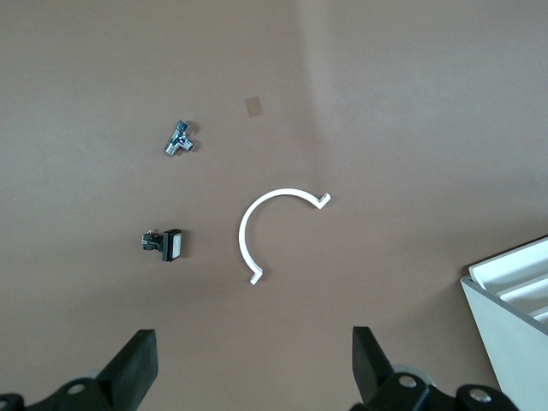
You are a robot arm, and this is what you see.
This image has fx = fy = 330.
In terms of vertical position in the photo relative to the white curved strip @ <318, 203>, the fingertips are further down.
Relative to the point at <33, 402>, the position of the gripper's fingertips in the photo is higher.
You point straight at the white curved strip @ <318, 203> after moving 7.9cm right and 3.8cm up.
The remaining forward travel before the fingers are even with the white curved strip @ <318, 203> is 39.0cm.
